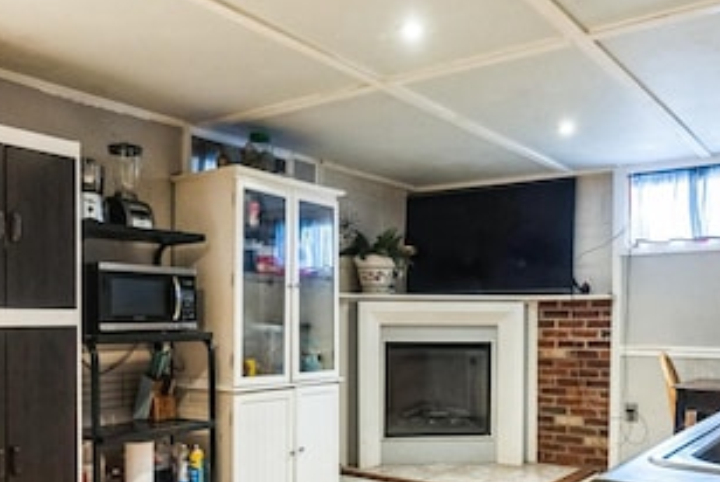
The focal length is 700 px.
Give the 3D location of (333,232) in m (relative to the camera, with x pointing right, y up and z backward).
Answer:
(-0.16, 0.03, -4.16)

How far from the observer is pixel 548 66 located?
301 centimetres

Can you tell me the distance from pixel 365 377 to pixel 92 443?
2227 millimetres

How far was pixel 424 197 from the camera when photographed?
18.6 ft

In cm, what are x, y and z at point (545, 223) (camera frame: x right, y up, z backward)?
(134, 11, -516)

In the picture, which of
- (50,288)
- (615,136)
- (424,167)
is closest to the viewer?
(50,288)

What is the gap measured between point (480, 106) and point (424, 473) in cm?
243

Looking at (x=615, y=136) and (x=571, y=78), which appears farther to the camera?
(x=615, y=136)

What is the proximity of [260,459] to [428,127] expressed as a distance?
1.99 meters

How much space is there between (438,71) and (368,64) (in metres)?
0.30

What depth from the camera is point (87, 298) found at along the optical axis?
3.01 meters

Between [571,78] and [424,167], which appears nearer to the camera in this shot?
[571,78]

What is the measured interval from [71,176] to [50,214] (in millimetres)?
187

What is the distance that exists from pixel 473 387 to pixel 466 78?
106 inches

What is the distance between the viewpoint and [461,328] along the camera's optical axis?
16.5ft

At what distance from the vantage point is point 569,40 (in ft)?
9.02

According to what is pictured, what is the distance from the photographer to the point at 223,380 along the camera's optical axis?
345cm

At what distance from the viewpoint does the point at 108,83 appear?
3218mm

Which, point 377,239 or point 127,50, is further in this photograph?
point 377,239

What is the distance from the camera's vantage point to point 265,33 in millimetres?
2671

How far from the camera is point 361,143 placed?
4.34 meters

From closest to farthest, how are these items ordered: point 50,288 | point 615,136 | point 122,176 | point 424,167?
point 50,288, point 122,176, point 615,136, point 424,167

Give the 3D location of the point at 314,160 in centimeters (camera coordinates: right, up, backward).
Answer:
(-30, 51, -470)
